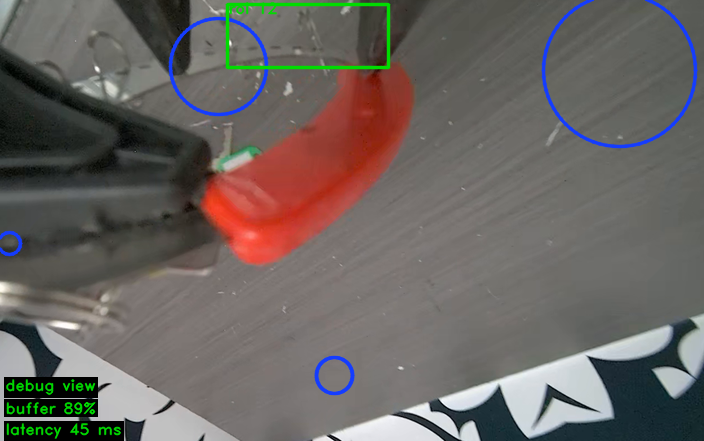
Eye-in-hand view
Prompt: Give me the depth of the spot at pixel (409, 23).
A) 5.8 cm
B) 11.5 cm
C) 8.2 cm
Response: C

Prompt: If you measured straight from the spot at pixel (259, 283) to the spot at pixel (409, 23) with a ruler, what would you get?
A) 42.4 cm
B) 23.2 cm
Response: A

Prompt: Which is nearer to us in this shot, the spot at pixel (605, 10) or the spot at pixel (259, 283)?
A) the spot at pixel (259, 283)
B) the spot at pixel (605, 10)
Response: B

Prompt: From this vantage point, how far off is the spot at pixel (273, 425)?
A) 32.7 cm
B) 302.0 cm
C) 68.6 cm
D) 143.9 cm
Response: C

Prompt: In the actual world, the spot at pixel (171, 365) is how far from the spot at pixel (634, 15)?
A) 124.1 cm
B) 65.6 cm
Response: B

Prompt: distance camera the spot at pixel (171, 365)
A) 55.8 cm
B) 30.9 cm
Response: A

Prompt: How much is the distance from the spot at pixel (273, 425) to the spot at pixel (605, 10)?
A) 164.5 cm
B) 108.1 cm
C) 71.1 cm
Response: C

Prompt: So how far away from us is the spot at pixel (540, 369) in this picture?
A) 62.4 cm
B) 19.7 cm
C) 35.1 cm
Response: A

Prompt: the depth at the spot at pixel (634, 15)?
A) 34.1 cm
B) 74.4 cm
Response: A

